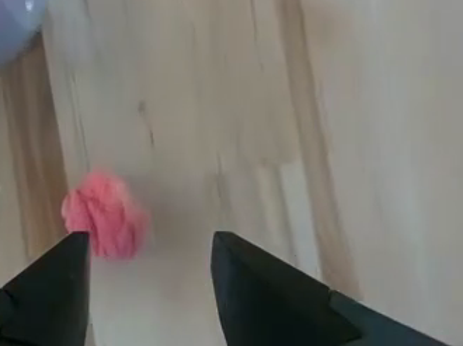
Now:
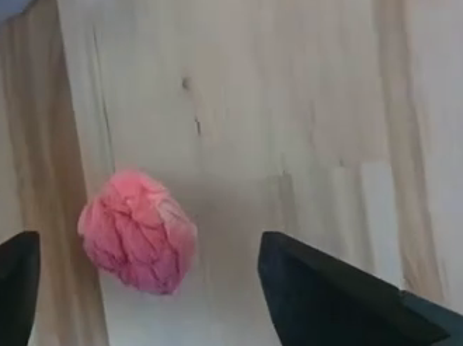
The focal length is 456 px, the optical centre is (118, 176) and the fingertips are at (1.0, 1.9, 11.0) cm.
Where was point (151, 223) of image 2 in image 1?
[113, 206]
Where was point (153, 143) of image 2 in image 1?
[117, 150]
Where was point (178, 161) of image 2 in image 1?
[136, 163]
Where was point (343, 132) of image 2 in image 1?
[264, 141]
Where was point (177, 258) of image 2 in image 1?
[133, 233]
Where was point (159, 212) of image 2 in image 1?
[119, 197]
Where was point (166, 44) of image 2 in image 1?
[126, 78]
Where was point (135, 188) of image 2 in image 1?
[102, 181]
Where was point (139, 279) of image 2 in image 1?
[105, 249]
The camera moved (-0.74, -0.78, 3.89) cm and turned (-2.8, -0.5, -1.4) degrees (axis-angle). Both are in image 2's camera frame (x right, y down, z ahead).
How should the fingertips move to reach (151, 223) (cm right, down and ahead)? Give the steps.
Same point in image 1: (113, 206)
Lens distortion: small
With the camera's turn undone = (113, 206) rotated by (2.8, 0.5, 1.4) degrees = (117, 184)
Parallax in y = 184 - 223 = -39 px
Pixels from centre = 184 - 176 = 8 px
Depth = (focal length * move down - pixels from centre * move ahead) / parallax = (456 * (-0.78) - 8 * 3.89) / (-39) = (-355.68 - 31.12) / (-39) = -386.8 / (-39) = 9.9 cm
Right of the camera = (x - centre x) * depth / focal length = (151 - 118) * 9.9 / 456 = 0.7 cm
Down from the camera = (y - centre y) * depth / focal length = (223 - 176) * 9.9 / 456 = 1.0 cm
From the fingertips = (right, down, depth) - fingertips = (0.7, 1.0, 9.9) - (1.0, 1.9, 11.0) = (-0.3, -0.9, -1.1) cm
Would closing now pinch that exact spot? maybe
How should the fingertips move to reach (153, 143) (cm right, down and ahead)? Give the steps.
Same point in image 1: (117, 150)
Lens distortion: small
With the camera's turn undone = (117, 150) rotated by (2.8, 0.5, 1.4) degrees = (122, 128)
Parallax in x = 122 - 153 = -31 px
Pixels from centre = 122 - 118 = 4 px
Depth = (focal length * move right - pixels from centre * move ahead) / parallax = (456 * (-0.74) - 4 * 3.89) / (-31) = (-337.44 - 15.56) / (-31) = -353 / (-31) = 11.4 cm
Right of the camera = (x - centre x) * depth / focal length = (153 - 118) * 11.4 / 456 = 0.9 cm
Down from the camera = (y - centre y) * depth / focal length = (143 - 176) * 11.4 / 456 = -0.8 cm
From the fingertips = (right, down, depth) - fingertips = (0.9, -0.8, 11.4) - (1.0, 1.9, 11.0) = (-0.1, -2.7, 0.4) cm
Would closing now pinch that exact spot? no
